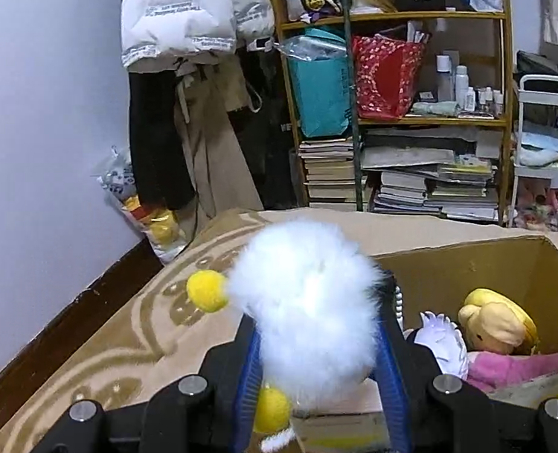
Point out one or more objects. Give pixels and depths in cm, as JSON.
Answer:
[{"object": "yellow-haired doll", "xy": [500, 317], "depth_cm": 23.9}, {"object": "open cardboard box", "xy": [554, 266], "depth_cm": 27.0}, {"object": "wooden shelf", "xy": [455, 122], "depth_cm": 98.1}, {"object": "white cart", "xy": [545, 139], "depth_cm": 90.0}, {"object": "white fluffy plush toy", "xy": [307, 302], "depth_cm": 10.1}, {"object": "pink plush", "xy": [518, 365], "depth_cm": 23.1}]

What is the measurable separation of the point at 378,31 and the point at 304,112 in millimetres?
340

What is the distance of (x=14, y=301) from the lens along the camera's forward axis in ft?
3.07

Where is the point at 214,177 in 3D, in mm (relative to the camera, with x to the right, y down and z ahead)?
(-219, -163, 1236)

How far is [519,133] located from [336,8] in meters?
0.66

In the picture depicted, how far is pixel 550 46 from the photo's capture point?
91.4 cm

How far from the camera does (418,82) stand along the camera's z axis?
42.85 inches

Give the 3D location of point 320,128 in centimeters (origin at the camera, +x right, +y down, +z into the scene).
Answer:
(12.4, -30.2, 111.2)

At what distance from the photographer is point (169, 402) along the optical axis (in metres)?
0.07

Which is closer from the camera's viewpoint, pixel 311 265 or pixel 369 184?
pixel 311 265

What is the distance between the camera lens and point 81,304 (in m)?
1.15

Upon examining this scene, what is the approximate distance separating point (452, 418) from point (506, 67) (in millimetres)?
1096

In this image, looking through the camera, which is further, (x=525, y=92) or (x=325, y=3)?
(x=325, y=3)

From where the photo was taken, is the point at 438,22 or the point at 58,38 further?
the point at 438,22

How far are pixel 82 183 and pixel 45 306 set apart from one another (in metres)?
0.43

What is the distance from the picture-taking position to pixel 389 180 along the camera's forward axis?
117.0 centimetres

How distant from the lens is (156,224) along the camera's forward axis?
1.22 m

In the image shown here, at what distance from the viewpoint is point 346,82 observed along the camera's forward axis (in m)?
1.01
